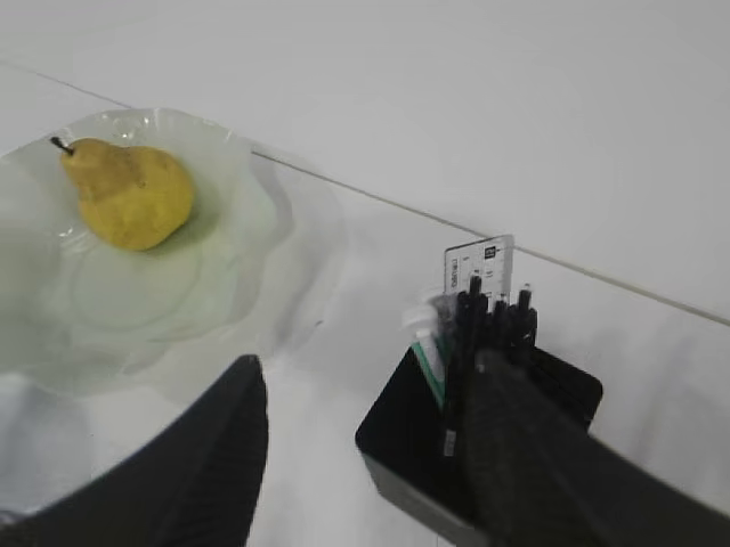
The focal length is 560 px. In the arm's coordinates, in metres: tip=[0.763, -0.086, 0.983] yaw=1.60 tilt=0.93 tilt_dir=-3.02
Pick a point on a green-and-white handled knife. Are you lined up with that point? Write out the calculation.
Green-and-white handled knife: at (427, 342)
Where the gripper would land, going straight down: (391, 451)
Error right in the picture ~ 0.017 m
Error up in the picture ~ 0.037 m
Picture right, in the arm's axes = (cos(yaw), sin(yaw)) = (cos(1.60), sin(1.60)) = (-0.029, 1.000)
Picture up, in the arm's axes = (-sin(yaw), cos(yaw)) = (-1.000, -0.029)
Move = error right * picture right + error up * picture up = 0.017 * (-0.029, 1.000) + 0.037 * (-1.000, -0.029) = (-0.037, 0.016) m
Goal = tip + move = (0.763, -0.086) + (-0.037, 0.016) = (0.726, -0.070) m
Length of the move = sqrt((-0.037)**2 + 0.016**2) = 0.040 m
Lined up (within 0.02 m)? 0.040 >= 0.02, so no
